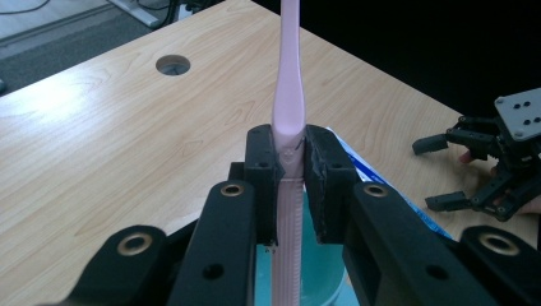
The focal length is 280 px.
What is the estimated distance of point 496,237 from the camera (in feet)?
0.202

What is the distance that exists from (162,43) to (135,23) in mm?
1230

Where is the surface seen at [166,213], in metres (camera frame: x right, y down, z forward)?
(-0.104, 0.060, 0.277)

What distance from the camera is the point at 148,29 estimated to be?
4.601 feet

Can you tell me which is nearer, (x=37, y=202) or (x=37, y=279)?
(x=37, y=279)

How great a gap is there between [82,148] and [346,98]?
1.161 feet

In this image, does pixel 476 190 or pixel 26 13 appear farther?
pixel 26 13

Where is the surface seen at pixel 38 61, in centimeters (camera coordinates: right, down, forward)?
(-98.2, -38.8, 116.4)

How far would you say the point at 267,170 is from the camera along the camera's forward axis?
0.259ft

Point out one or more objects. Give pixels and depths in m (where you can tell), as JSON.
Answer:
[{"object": "toothbrush", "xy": [290, 96], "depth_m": 0.092}, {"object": "cup", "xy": [323, 283]}]

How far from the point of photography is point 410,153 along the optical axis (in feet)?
1.243

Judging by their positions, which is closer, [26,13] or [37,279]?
[37,279]

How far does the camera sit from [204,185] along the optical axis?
0.301 metres

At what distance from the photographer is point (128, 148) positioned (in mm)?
312

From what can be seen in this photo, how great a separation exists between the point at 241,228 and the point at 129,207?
0.254 m

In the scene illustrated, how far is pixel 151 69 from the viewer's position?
392mm

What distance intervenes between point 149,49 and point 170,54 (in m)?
0.032

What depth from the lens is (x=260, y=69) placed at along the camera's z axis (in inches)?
16.96
